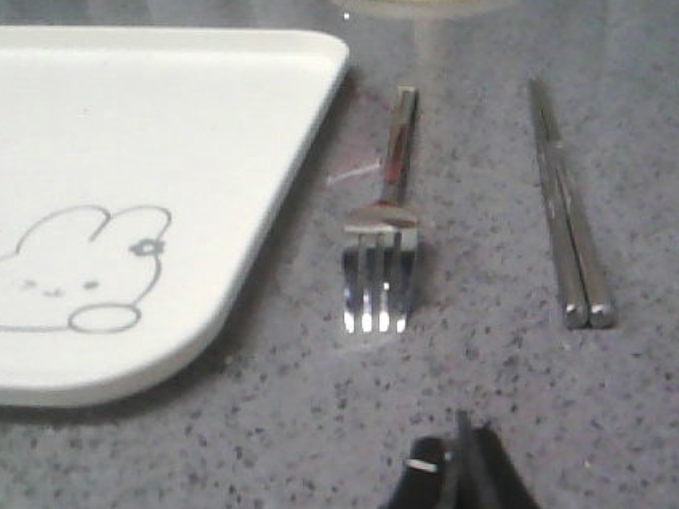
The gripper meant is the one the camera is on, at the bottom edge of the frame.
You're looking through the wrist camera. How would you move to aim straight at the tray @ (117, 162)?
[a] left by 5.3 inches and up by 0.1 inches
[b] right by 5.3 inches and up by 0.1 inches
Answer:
[a]
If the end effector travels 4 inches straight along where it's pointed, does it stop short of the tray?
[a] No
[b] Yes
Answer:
[b]
